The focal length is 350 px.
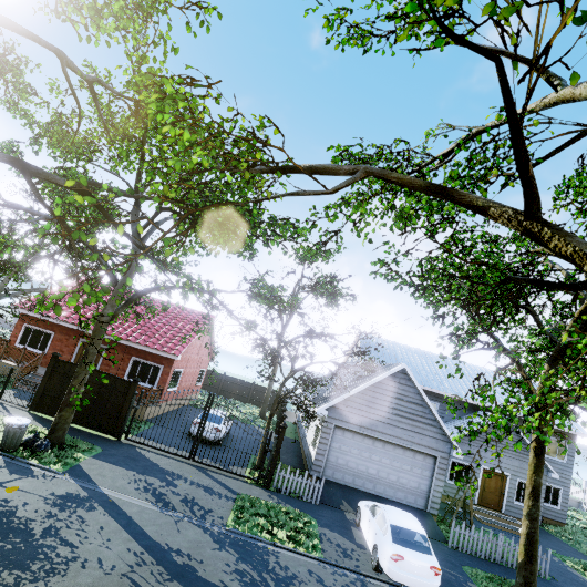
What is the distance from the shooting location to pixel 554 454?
24474 mm

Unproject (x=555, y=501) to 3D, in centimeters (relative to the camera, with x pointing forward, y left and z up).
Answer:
(2384, -1740, -1386)

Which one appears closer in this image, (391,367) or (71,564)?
(71,564)

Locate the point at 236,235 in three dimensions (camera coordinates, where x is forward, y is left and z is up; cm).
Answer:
(857, 139, 140)

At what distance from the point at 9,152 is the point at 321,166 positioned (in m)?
9.90

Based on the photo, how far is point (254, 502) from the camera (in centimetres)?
1275

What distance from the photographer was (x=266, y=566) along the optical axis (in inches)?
359

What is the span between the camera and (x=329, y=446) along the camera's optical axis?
54.9 feet

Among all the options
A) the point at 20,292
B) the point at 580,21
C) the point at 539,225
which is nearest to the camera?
the point at 580,21

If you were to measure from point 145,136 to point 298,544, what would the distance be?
1577 centimetres

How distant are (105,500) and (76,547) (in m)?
2.48

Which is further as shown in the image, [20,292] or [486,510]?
[20,292]

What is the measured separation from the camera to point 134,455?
44.6 ft

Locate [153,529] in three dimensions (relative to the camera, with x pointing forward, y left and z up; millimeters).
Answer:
(9146, 3716, -6265)

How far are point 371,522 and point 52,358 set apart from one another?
571 inches

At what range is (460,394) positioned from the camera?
24.7 m

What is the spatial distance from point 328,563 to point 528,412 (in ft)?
24.8

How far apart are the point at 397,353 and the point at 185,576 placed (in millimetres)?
23374

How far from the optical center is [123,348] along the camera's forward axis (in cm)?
2093

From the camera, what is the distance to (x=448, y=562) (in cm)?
1276

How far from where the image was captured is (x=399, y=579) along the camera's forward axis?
9.82 meters

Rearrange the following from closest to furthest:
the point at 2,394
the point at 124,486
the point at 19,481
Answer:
the point at 19,481 < the point at 124,486 < the point at 2,394

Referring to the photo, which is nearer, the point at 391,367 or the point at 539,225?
the point at 539,225
